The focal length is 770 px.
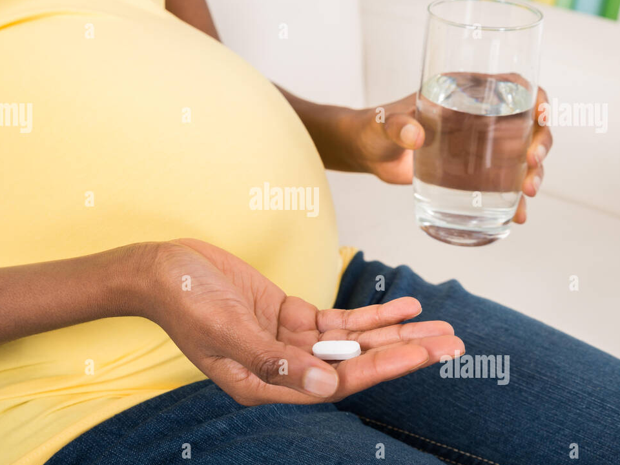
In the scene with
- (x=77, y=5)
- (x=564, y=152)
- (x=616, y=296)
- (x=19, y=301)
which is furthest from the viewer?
(x=564, y=152)

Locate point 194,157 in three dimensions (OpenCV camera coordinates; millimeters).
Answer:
(-95, -62, 634)

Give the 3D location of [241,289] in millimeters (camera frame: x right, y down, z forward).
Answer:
(-52, 43, 585)

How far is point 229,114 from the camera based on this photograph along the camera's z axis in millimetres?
665

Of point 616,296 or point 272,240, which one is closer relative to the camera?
point 272,240

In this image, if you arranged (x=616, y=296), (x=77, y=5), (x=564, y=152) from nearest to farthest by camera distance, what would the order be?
(x=77, y=5), (x=616, y=296), (x=564, y=152)

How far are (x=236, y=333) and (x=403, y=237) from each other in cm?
64

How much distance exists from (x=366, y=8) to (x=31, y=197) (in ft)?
2.86

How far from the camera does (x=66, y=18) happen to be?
65 cm

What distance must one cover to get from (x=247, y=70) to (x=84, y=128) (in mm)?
183

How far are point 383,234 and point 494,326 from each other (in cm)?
36

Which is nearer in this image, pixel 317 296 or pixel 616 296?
pixel 317 296

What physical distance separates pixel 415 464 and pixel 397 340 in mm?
124

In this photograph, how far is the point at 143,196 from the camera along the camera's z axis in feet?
2.02

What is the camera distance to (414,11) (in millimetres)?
1284

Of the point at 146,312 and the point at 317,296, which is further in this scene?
the point at 317,296

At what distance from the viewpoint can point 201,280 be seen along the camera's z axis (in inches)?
20.7

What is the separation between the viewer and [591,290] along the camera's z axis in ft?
3.32

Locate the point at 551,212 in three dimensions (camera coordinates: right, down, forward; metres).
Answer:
(0.36, -0.03, 1.18)

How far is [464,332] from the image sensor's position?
763 millimetres

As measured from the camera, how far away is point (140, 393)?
64 cm

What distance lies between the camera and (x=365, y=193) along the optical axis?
1211 mm

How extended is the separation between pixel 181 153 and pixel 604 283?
0.65 meters
